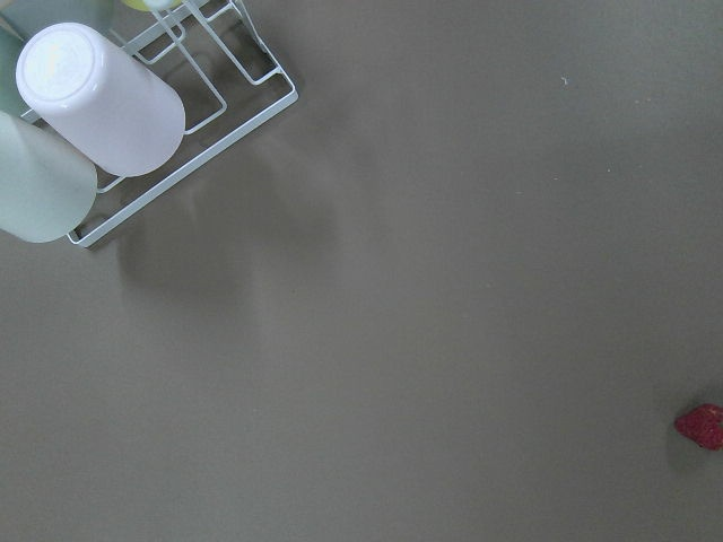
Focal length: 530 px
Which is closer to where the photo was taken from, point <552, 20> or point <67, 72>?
Point <67, 72>.

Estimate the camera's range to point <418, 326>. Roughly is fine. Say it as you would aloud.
Forty-one centimetres.

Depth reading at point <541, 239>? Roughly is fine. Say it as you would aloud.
Forty-two centimetres.

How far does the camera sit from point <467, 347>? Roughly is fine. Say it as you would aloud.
Forty-one centimetres.

